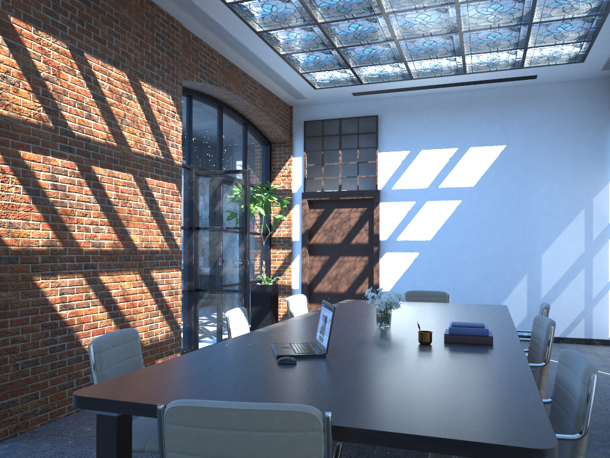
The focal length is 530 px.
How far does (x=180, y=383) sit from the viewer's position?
2.30 metres

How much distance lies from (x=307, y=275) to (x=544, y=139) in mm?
4414

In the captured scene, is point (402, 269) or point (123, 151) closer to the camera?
point (123, 151)

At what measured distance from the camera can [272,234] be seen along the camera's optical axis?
959cm

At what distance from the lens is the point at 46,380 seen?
4.21 metres

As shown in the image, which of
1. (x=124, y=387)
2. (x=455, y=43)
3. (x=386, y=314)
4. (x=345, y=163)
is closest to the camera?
(x=124, y=387)

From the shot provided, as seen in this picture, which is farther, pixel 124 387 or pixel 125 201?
pixel 125 201

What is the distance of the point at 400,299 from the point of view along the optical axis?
12.9ft

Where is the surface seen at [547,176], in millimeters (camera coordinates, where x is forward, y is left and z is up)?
(8157, -3742, 1140)

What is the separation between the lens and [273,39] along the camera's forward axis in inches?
258

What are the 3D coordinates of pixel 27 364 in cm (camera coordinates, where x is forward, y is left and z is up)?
(404, 212, -87)

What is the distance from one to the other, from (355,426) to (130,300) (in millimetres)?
3938

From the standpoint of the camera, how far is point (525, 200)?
8258mm

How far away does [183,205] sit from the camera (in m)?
6.99

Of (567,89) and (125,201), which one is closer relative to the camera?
(125,201)

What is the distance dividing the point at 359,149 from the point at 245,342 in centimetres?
633

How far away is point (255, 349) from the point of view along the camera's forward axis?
10.2ft

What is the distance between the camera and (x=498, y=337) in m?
3.57

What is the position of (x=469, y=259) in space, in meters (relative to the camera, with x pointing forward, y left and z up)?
(8.52, -2.66, -0.16)

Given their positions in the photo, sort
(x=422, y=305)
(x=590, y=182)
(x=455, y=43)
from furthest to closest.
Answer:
(x=590, y=182) → (x=455, y=43) → (x=422, y=305)

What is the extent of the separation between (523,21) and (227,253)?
4.52 metres

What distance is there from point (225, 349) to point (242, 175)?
13.8 feet

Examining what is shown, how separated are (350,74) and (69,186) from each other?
4770 millimetres
